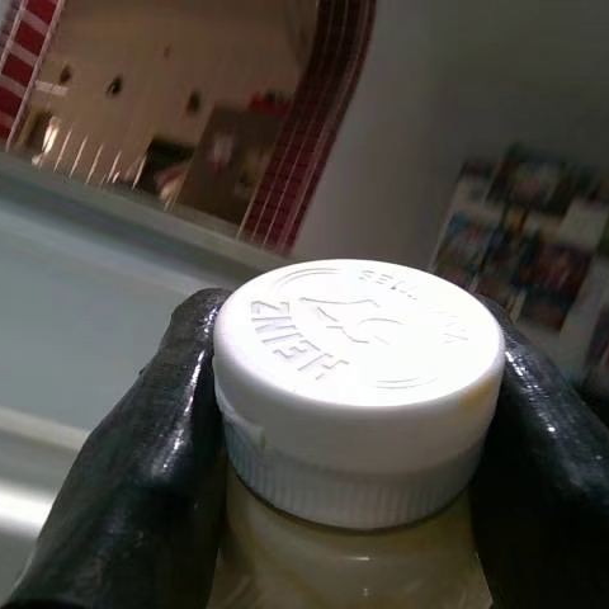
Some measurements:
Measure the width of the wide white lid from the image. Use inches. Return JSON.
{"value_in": 1.3}
